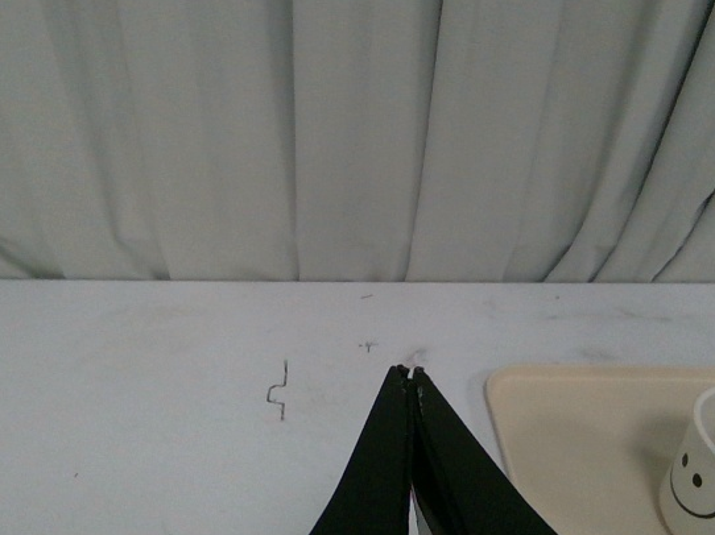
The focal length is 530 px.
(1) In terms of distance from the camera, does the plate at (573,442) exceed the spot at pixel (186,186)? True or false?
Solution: false
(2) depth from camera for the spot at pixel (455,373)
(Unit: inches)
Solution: Its depth is about 18.7 in.
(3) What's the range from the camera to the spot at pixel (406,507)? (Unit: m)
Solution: Somewhere near 0.067 m.
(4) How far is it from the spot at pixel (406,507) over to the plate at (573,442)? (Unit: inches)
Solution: Best guess: 15.5 in.
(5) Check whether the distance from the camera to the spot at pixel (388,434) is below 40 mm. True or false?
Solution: false
